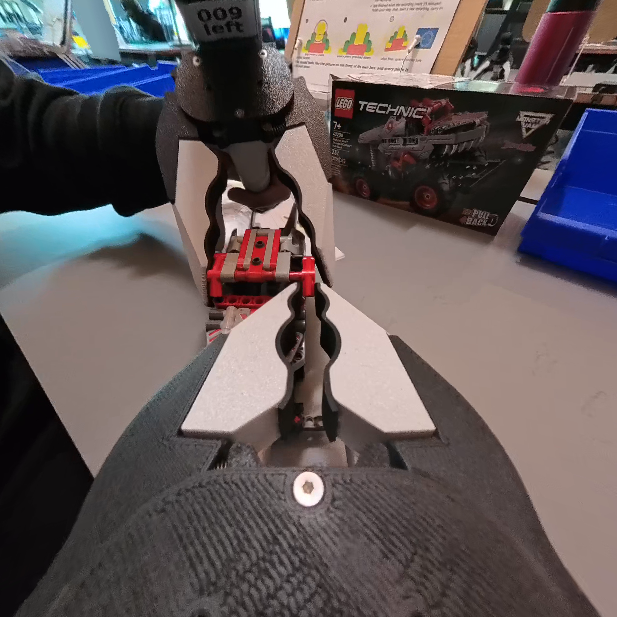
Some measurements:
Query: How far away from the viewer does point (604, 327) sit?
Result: about 23.5 cm
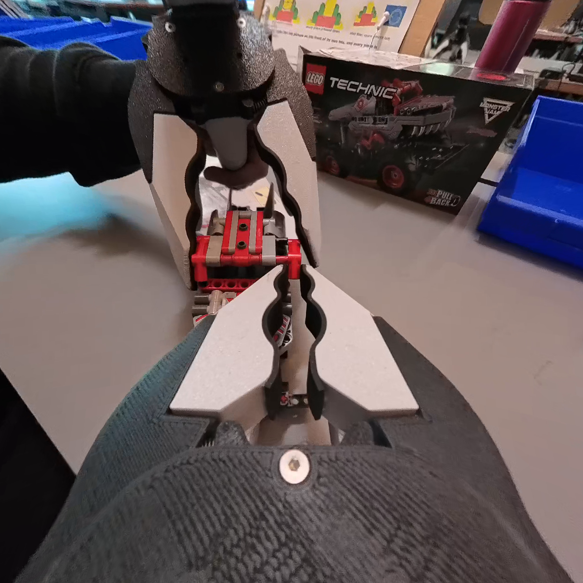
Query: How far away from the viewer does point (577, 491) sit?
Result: about 15.2 cm
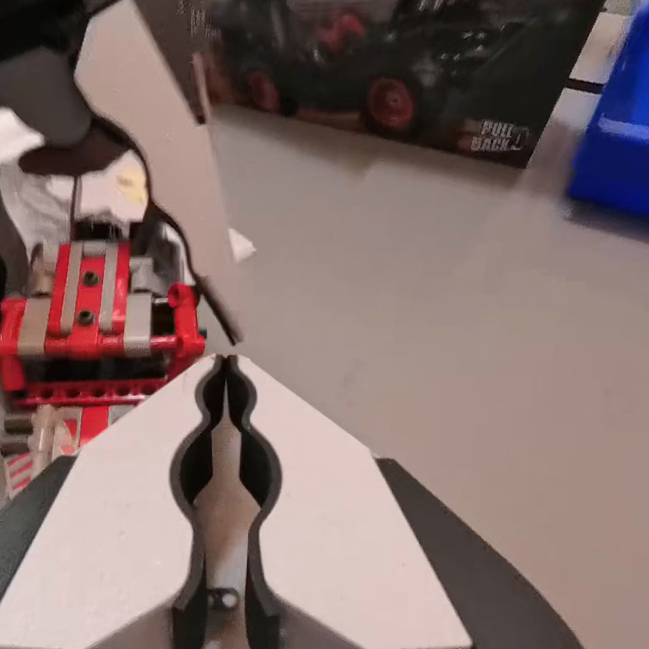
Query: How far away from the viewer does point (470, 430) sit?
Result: about 25.2 cm
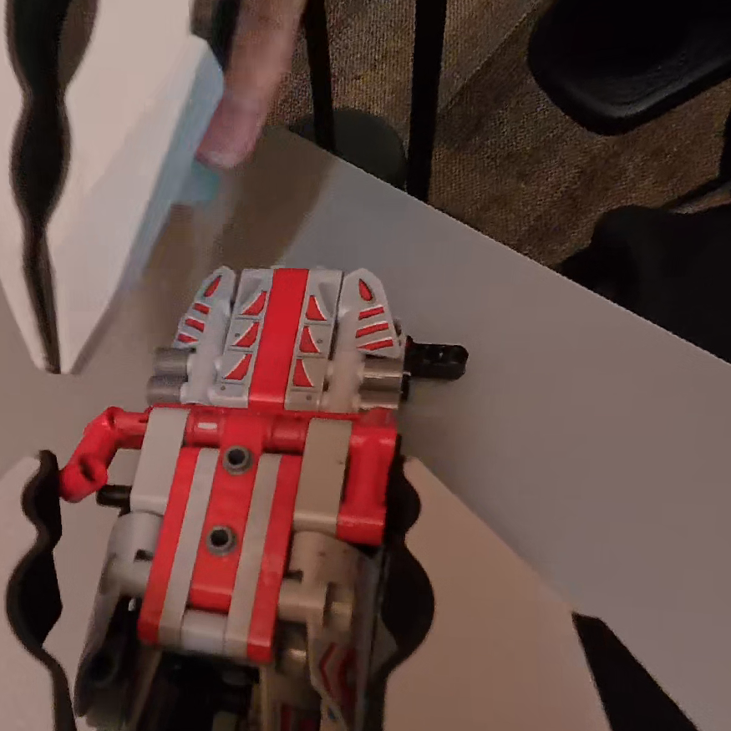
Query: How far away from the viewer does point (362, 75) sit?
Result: about 133.3 cm
